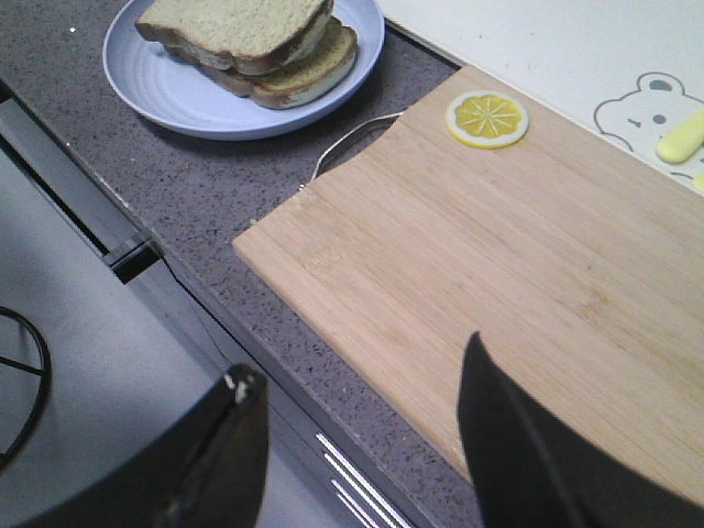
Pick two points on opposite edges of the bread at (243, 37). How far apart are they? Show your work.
Physical span ~ 14.8 cm
Endpoints: (144, 37), (320, 37)
Span in the image = 320 - 144 = 176 px
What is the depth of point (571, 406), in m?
0.283
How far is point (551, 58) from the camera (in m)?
0.452
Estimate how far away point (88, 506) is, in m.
0.066
